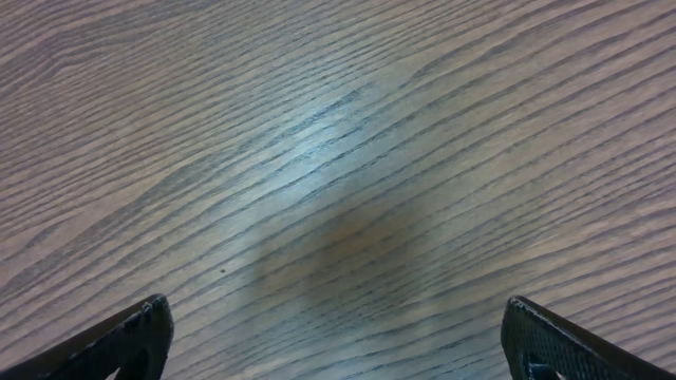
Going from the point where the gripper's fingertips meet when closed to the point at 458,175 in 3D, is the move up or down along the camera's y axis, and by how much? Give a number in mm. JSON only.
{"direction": "up", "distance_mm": 42}

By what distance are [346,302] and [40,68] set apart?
22.2 cm

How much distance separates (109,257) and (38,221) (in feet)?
0.15

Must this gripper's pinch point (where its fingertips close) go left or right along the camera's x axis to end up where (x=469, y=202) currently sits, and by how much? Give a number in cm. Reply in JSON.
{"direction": "right", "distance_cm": 7.4}

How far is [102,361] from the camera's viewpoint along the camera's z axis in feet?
0.22

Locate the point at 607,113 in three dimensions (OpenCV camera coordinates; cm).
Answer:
(14.9, -4.1, 18.5)

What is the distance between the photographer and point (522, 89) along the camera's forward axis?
7.34 inches

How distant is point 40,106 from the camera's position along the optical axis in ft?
0.65

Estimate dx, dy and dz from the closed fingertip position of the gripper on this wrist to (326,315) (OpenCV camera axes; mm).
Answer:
(-4, 35, 95)

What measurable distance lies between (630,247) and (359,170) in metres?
0.15

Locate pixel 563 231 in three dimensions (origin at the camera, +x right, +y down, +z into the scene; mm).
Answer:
(124, 24, 185)

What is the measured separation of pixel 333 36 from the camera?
0.625ft

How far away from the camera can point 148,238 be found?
19.4cm

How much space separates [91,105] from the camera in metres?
0.20

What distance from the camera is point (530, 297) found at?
0.18m

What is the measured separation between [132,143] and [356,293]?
153 millimetres

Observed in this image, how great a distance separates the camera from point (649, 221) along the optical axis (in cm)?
18.3

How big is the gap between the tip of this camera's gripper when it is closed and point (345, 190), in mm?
101

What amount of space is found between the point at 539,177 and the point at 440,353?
0.361 ft

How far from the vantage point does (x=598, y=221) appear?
18.4 cm

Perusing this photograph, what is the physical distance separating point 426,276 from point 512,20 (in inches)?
5.85

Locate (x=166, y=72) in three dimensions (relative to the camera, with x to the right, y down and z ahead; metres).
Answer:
(-0.096, -0.066, 0.194)
